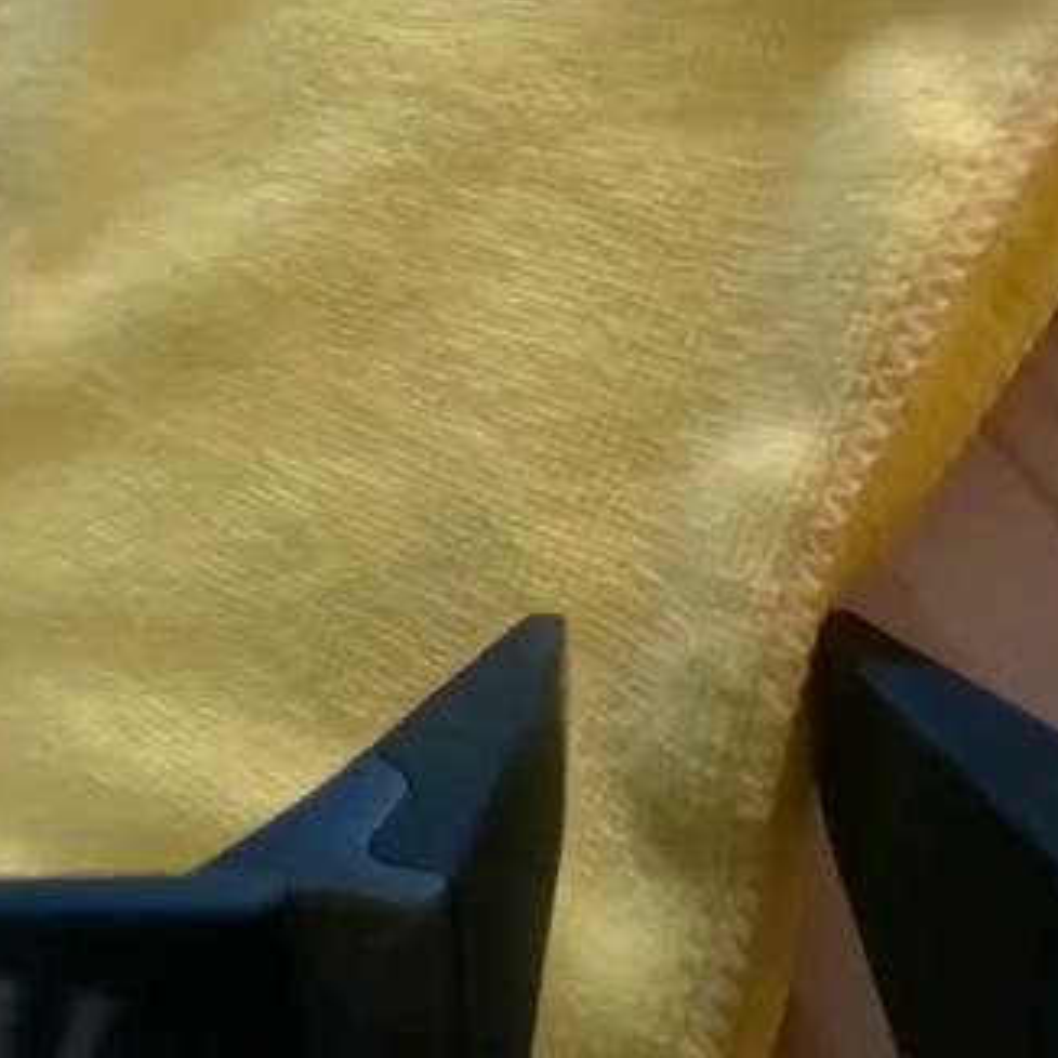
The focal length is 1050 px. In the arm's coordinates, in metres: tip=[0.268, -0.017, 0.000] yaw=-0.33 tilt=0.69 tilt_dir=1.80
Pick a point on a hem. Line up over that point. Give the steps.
Hem: at (790, 657)
Where the gripper would land: (708, 657)
Gap right in the picture ≈ 0.009 m
Gap up in the picture ≈ 0.000 m
Picture right, in the arm's axes = (cos(yaw), sin(yaw)) = (cos(-0.33), sin(-0.33)) = (0.946, -0.324)
Picture up, in the arm's axes = (-sin(yaw), cos(yaw)) = (0.324, 0.946)
Move = gap right × picture right + gap up × picture up = 0.009 × (0.946, -0.324) + 0.000 × (0.324, 0.946) = (0.009, -0.003) m
New position = tip + move = (0.268, -0.017) + (0.009, -0.003) = (0.277, -0.020) m
Distance to move = √(0.009² + (-0.003)²) = 0.009 m
Already lined up (within 0.02 m)? 0.009 < 0.02, so yes
